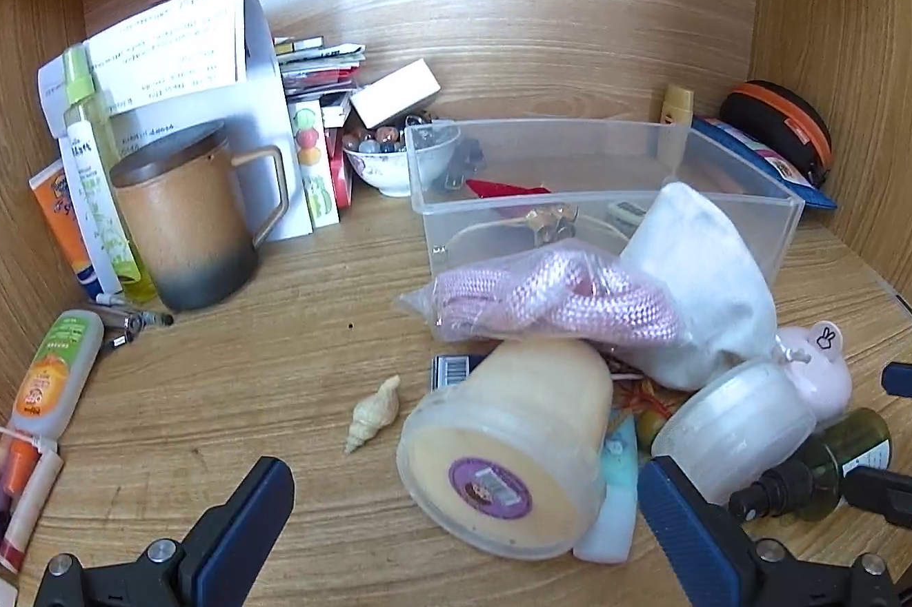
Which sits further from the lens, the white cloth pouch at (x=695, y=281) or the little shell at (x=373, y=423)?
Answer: little shell
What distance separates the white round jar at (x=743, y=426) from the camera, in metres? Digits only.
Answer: 0.117
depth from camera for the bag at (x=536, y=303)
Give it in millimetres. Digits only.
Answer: 129
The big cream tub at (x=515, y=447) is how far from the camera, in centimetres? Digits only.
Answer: 10.7
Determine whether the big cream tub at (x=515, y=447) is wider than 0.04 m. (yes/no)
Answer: yes
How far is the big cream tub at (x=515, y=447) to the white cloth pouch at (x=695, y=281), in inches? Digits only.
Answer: 4.0
